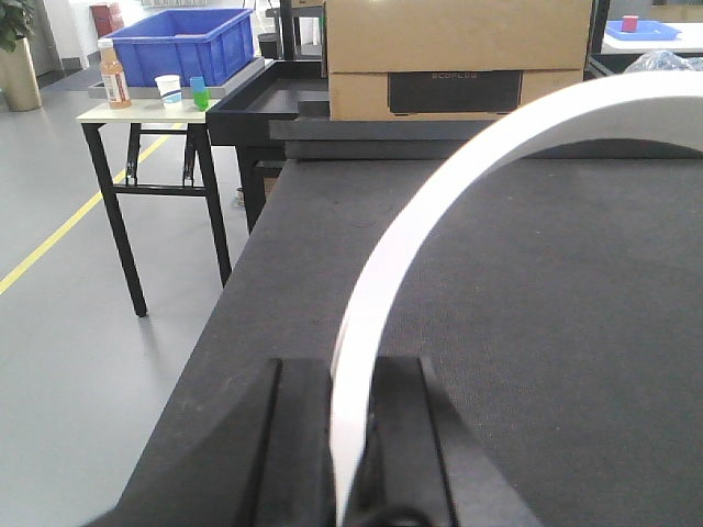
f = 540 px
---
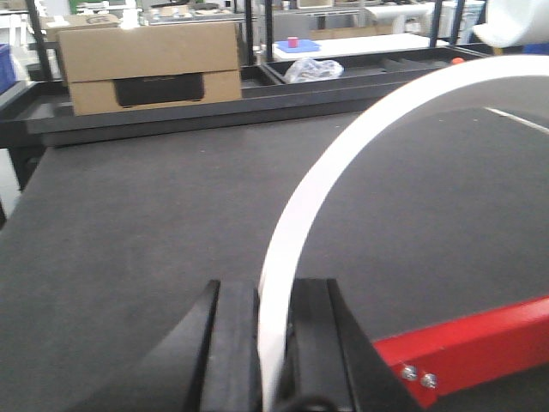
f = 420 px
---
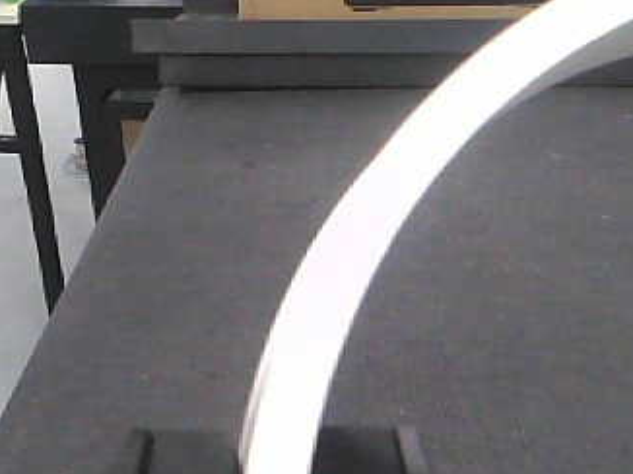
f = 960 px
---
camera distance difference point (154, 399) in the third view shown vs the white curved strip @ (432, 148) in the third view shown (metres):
0.51
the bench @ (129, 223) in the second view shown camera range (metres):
0.80
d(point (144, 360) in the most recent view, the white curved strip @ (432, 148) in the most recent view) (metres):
0.57
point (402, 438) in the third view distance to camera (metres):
0.10
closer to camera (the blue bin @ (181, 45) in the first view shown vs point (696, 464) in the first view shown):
point (696, 464) in the first view shown
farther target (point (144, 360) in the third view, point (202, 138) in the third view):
point (202, 138) in the third view
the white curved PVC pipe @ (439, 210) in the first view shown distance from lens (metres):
0.11
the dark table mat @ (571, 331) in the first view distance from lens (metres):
0.60
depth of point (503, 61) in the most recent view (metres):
0.11
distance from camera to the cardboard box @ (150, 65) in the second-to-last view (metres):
1.14
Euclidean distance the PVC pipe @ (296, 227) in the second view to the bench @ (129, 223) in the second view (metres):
0.70
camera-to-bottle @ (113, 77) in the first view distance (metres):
1.64
